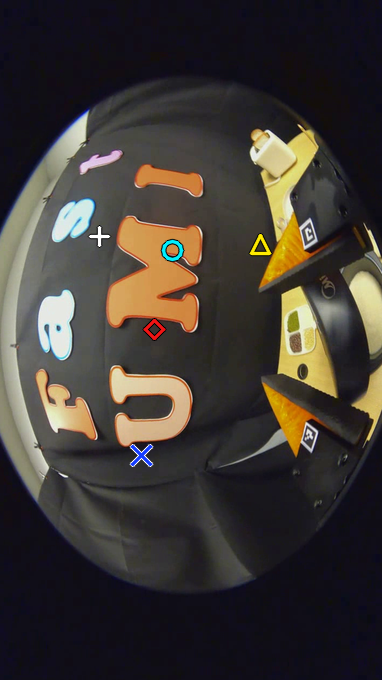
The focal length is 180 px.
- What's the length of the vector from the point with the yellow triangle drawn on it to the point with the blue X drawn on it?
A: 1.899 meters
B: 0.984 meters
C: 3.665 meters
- B: 0.984 meters
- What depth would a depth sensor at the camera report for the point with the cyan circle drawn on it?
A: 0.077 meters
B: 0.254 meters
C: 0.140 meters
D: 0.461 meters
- D: 0.461 meters
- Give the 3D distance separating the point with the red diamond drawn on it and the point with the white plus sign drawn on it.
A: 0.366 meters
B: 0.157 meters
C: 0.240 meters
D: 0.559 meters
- A: 0.366 meters
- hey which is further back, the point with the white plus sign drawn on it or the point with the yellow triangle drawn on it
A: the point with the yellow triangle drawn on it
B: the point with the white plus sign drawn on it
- A: the point with the yellow triangle drawn on it
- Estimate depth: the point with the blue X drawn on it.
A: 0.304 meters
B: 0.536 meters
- B: 0.536 meters
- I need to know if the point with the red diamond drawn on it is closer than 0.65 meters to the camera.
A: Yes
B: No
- A: Yes
